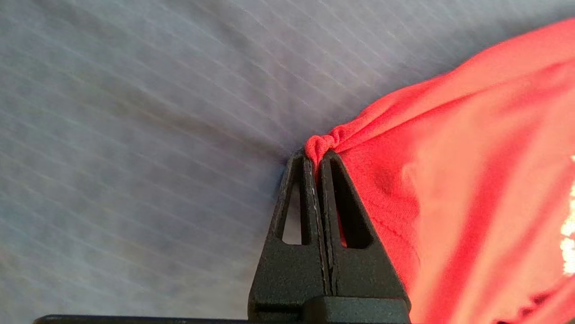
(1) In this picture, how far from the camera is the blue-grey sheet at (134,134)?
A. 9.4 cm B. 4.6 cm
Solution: A.
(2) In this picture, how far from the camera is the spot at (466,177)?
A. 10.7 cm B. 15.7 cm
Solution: B.
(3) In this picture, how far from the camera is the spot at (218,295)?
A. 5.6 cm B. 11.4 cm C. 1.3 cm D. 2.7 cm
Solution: B.
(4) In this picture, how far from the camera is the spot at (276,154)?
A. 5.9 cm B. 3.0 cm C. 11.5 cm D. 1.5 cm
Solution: C.
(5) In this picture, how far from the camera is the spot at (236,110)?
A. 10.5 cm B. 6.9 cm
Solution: A.
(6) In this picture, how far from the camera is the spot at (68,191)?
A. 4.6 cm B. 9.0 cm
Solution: B.
